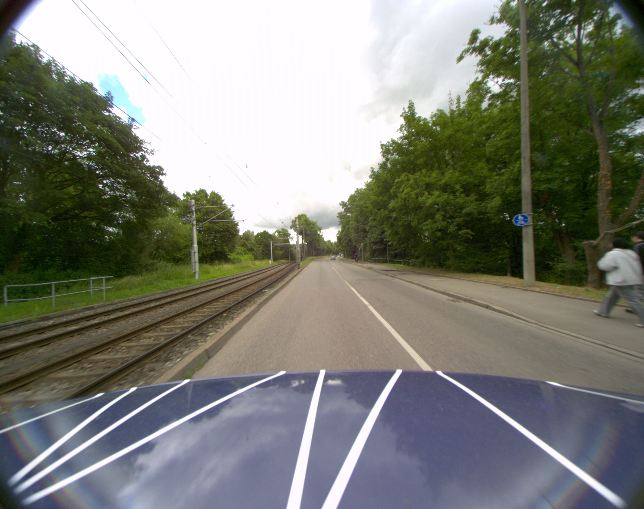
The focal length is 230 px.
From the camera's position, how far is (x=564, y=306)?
20.9 feet

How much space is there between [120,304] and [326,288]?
966 cm

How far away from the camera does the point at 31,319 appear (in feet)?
24.6

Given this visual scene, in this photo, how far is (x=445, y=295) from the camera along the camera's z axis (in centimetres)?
896

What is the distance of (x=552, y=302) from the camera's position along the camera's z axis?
6.93 meters

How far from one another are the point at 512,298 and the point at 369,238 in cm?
3074

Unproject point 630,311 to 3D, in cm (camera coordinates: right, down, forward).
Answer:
(569, 100, 419)

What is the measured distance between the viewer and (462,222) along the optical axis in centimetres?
1330

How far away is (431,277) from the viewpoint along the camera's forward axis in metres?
14.6

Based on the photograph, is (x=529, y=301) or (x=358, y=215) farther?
(x=358, y=215)

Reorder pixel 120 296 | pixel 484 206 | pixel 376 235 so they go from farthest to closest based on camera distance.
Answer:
pixel 376 235, pixel 484 206, pixel 120 296

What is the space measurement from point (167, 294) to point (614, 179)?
22.4 meters

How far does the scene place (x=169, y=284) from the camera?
15572 millimetres

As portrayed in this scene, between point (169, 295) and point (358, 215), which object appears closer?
point (169, 295)

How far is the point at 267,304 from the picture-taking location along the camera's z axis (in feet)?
25.0

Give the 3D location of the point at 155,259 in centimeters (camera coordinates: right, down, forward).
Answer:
(-2034, 34, 2747)

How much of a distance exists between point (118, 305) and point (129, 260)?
10.1m

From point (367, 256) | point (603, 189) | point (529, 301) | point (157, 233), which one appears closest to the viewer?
point (529, 301)

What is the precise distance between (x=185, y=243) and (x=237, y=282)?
13.3m

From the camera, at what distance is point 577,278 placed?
9622 mm

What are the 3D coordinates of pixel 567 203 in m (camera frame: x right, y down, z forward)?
(11.47, -2.51, 10.61)

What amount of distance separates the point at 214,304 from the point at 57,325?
4.71 metres

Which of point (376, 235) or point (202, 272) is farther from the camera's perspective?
point (376, 235)
